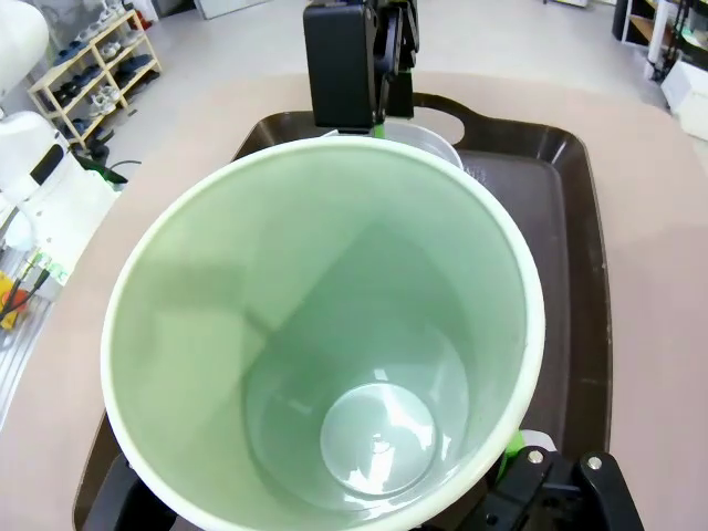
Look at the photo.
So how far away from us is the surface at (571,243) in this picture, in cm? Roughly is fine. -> 25
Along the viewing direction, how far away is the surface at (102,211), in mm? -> 492
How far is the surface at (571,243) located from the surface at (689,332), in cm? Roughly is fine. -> 11
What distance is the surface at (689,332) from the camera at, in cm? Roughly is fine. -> 21
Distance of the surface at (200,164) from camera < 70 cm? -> yep
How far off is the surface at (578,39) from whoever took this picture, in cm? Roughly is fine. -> 204
